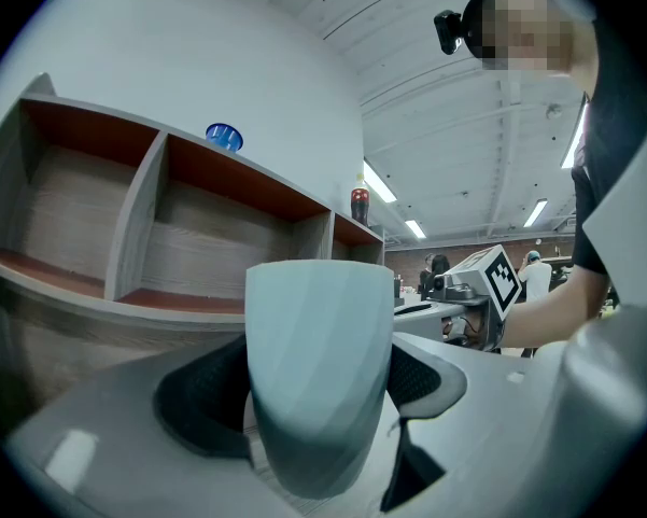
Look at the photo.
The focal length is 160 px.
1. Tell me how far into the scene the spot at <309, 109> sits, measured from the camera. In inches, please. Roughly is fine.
Around 19 inches
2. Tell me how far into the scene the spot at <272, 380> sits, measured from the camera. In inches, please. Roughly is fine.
Around 3 inches
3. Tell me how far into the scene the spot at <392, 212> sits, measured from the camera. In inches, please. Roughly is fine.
Around 133 inches
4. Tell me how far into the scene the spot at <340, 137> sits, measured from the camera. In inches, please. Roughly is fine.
Around 24 inches
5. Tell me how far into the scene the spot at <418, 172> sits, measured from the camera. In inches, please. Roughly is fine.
Around 88 inches
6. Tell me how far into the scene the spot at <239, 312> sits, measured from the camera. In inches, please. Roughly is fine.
Around 8 inches
